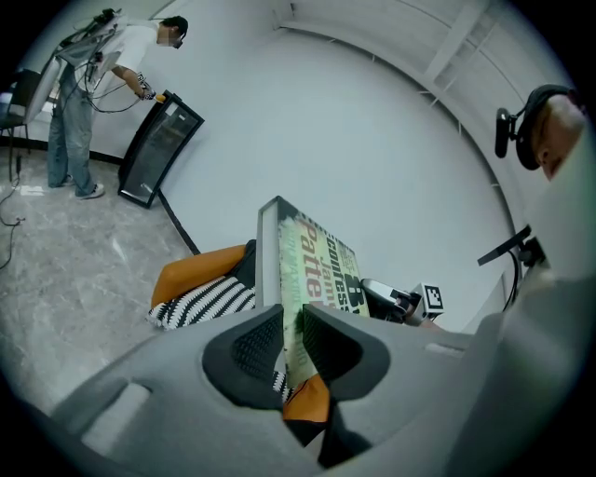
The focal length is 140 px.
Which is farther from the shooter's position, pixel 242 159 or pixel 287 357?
pixel 242 159

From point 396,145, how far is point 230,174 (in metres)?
1.226

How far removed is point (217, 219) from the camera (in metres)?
1.059

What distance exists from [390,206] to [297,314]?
0.904 meters

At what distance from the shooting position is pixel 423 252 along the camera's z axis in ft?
2.458

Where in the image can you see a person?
(88, 84)

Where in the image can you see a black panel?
[158,150]

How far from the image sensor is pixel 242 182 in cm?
98.0

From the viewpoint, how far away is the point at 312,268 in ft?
0.473

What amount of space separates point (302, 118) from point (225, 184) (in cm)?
77.1

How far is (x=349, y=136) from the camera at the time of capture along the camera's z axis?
2.595 ft

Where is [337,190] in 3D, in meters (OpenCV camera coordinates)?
(0.245, -0.290, 0.828)

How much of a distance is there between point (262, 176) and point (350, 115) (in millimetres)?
781

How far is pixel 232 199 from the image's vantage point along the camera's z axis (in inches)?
39.95

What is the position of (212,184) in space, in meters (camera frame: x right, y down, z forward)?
(-0.713, -0.439, 1.032)

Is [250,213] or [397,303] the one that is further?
[250,213]

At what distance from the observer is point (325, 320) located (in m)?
0.080

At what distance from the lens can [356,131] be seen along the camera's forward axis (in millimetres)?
779

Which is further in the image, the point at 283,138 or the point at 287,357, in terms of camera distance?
the point at 283,138
